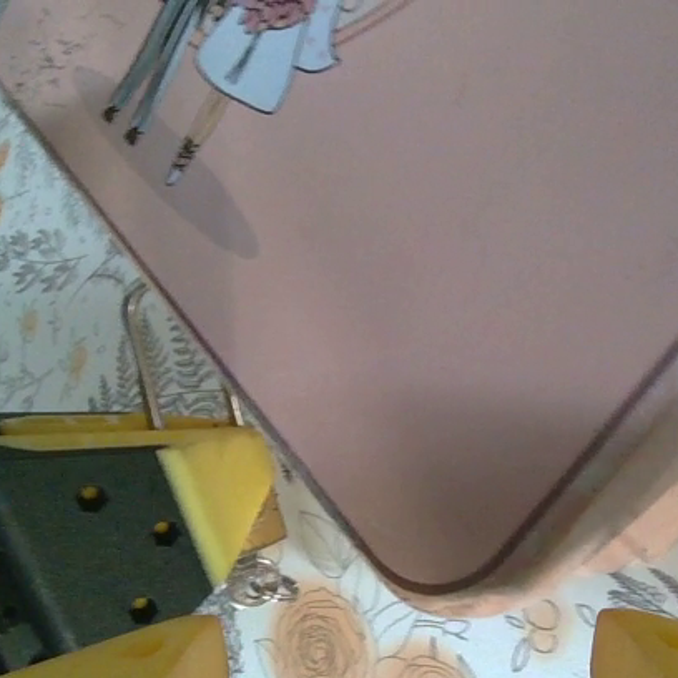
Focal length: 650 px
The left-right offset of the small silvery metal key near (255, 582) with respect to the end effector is 50 millimeters to the left.
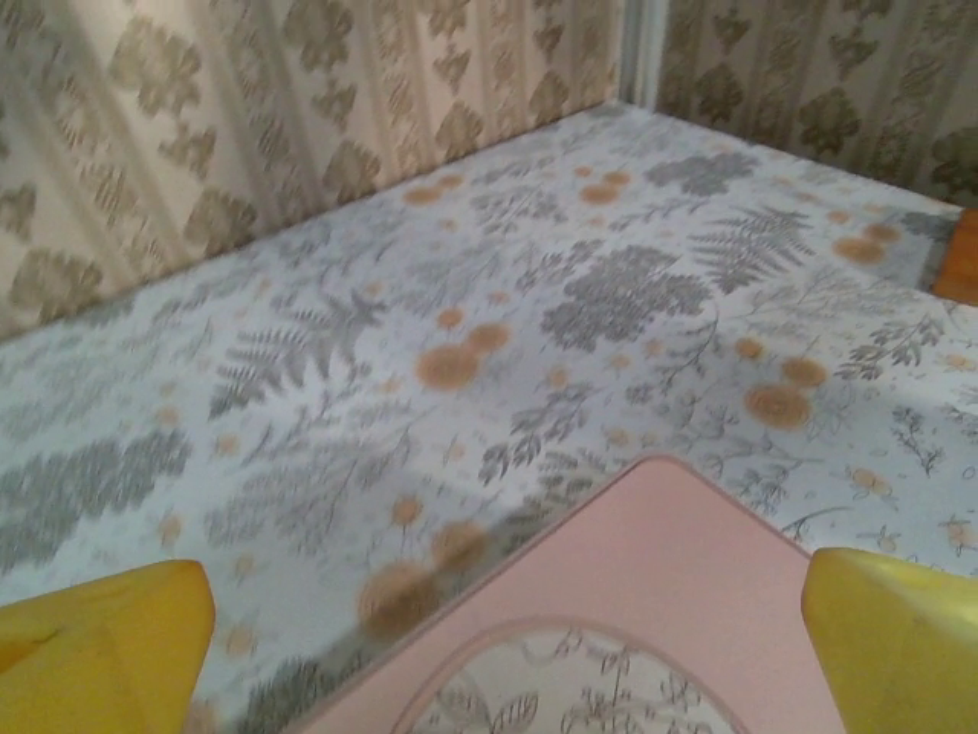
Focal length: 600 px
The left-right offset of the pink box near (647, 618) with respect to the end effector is 49 millimeters to the right.
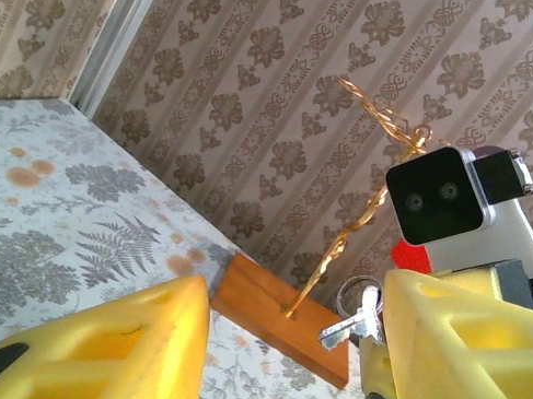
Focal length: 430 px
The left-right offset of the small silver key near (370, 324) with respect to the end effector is 22 millimeters to the right.
